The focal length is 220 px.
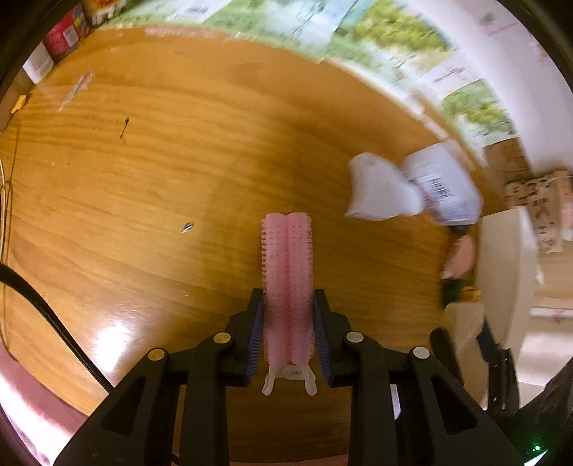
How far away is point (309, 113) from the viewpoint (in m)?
0.17

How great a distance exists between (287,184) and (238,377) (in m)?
0.13

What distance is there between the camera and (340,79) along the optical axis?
0.18m

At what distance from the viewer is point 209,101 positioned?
0.476 feet

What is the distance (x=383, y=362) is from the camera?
61 mm

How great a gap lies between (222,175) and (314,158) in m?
0.07

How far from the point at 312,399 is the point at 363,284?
0.376 feet

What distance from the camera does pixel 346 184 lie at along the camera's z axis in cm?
17.6

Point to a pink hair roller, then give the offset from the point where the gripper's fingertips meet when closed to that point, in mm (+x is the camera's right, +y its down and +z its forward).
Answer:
[287,287], offset (0, -10, -20)

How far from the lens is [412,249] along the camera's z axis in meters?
0.20

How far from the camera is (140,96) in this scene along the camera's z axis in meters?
0.13

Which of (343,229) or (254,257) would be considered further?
(343,229)

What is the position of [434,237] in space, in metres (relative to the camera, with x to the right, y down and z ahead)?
(0.167, -0.002, 0.210)

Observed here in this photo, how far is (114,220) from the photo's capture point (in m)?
0.12

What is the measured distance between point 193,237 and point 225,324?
64mm

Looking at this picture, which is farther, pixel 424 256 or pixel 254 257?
pixel 424 256

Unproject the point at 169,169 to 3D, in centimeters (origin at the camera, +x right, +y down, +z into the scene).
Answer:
(-8.4, -5.0, 13.5)

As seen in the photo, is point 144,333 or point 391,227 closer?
point 144,333
